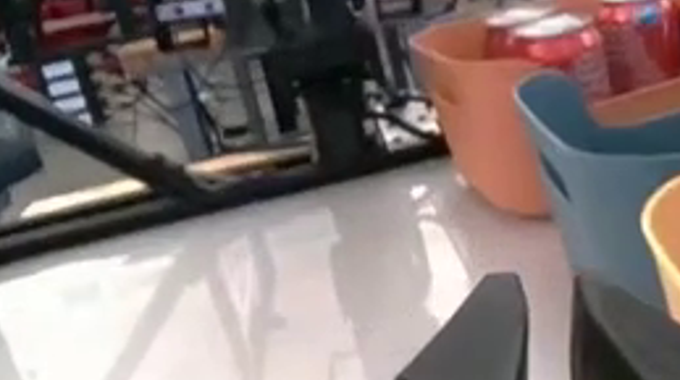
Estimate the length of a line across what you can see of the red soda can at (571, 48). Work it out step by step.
True size ≈ 6.3 cm
Endpoints: (531, 24), (607, 71)
Size in the image = sqrt((607 - 531)^2 + (71 - 24)^2) = 89 px
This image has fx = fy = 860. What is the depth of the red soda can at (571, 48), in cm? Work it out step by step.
Depth = focal length * true size / size in the image = 860 * 6.3 / 89 = 60.9 cm
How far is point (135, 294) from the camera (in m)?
0.650
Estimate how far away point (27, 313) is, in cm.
65.8
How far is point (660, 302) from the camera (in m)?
0.369
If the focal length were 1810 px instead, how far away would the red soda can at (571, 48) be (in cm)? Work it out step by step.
Depth = focal length * true size / size in the image = 1810 * 6.3 / 89 = 128.1 cm
